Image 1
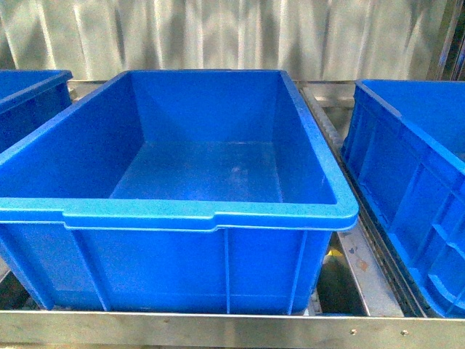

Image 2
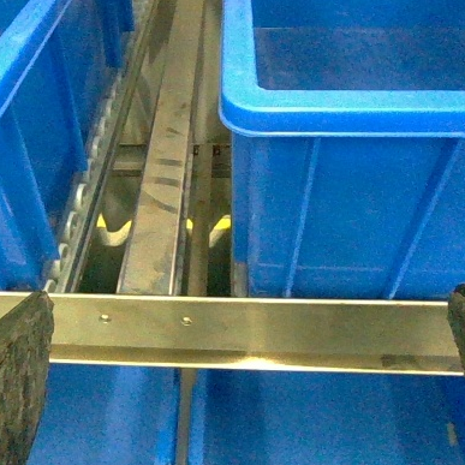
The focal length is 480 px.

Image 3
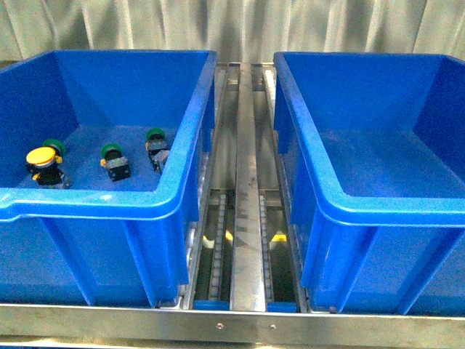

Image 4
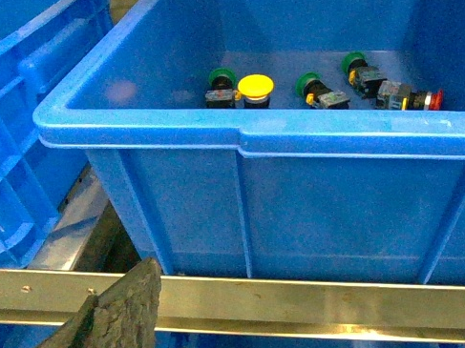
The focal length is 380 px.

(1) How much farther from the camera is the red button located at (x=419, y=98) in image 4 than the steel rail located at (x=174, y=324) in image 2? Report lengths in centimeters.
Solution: 14.4 centimetres
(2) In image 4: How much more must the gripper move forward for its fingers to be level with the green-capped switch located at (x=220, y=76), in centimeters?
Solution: Approximately 43.6 centimetres
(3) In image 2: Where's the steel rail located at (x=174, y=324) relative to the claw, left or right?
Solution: Left
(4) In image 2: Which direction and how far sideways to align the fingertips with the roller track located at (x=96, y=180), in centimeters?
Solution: 9.3 centimetres to the left
